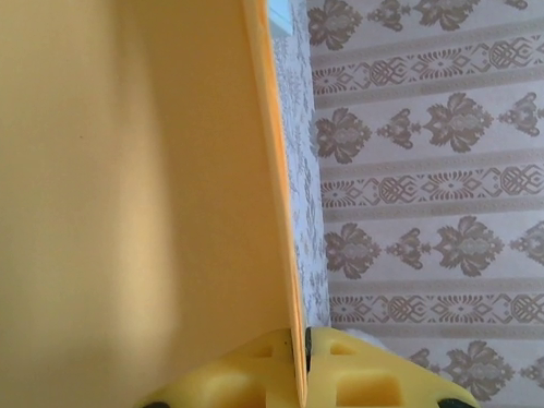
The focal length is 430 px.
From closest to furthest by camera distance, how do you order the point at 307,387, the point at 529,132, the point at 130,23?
1. the point at 307,387
2. the point at 130,23
3. the point at 529,132

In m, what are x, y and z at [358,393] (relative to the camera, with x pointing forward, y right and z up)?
(0.072, 0.015, -0.032)

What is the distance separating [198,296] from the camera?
9.4 cm

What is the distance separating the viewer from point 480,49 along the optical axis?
1.515 feet

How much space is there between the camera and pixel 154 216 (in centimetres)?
9.5

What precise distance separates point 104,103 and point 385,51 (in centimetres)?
46.8

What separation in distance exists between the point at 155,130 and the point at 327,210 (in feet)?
1.47

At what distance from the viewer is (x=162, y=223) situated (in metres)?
0.09

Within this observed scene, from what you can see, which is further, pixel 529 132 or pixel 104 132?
pixel 529 132

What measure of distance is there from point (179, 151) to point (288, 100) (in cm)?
32.1

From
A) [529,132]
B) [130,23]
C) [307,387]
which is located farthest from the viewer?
[529,132]

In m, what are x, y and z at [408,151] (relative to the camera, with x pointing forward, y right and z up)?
(0.492, 0.161, 0.062)

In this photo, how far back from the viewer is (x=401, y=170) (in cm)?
49.6

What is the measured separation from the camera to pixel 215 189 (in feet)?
0.29

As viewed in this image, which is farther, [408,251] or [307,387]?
[408,251]

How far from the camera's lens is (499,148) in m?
0.46

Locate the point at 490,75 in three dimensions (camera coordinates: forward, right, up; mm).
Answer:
(459, 245, 144)

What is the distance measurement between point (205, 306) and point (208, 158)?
0.104ft

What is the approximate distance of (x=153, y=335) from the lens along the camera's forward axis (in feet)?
0.33

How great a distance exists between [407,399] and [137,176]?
6.8cm

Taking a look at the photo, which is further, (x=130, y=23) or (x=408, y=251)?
(x=408, y=251)

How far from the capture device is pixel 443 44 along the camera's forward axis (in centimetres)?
47.5

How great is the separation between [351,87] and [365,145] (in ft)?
0.24
